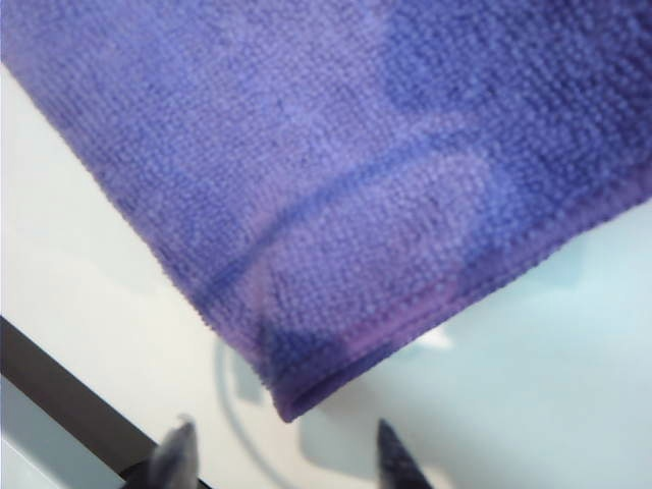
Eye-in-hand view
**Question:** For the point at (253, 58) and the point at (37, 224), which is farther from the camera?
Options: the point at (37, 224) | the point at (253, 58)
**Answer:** the point at (37, 224)

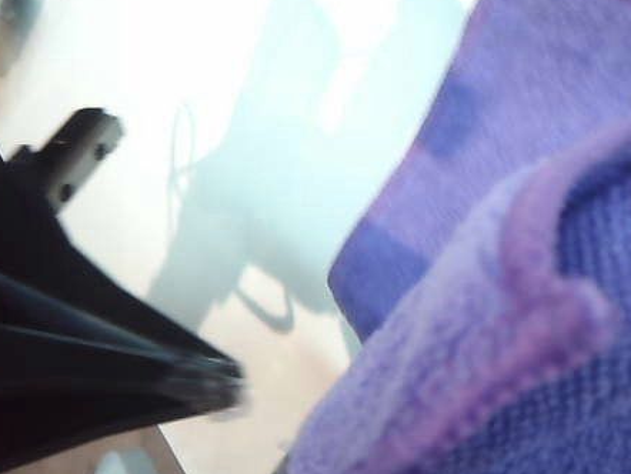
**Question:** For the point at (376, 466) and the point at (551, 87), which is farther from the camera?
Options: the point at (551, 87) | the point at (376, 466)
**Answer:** the point at (551, 87)

